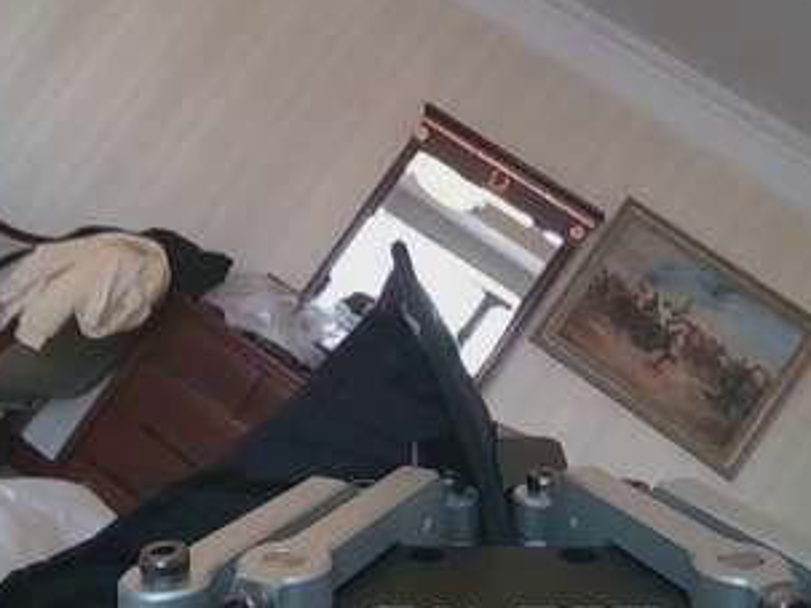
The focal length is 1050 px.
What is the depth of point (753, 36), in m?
3.235
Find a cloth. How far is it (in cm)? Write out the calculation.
Pixel: (103, 279)
Opposite edges: (4, 304), (170, 271)
Size in the image = √((170 − 4)² + (304 − 271)²) = 169 px
Real size ≈ 48.7 cm
Depth = focal length × real size / size in the image = 1050 × 48.7 / 169 = 302.6 cm
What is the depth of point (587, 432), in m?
3.561
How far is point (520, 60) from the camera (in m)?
3.885
